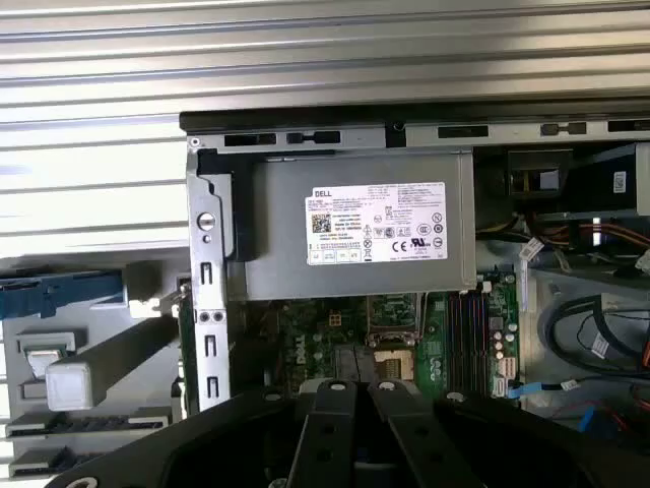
farther from lens, the surface at (216, 408) or the surface at (582, 204): surface at (582, 204)
depth to the surface at (559, 59) (centimeters): 36.8
the surface at (23, 433) depth beyond the surface at (437, 196) (centimeters): 13.3
est. distance the surface at (559, 59) to the surface at (275, 295) (centimeters): 34.8
farther target (the surface at (275, 295), the surface at (354, 394)): surface at (275, 295)
straight-line distance the surface at (354, 394) to the surface at (437, 196) (centimeters): 14.1
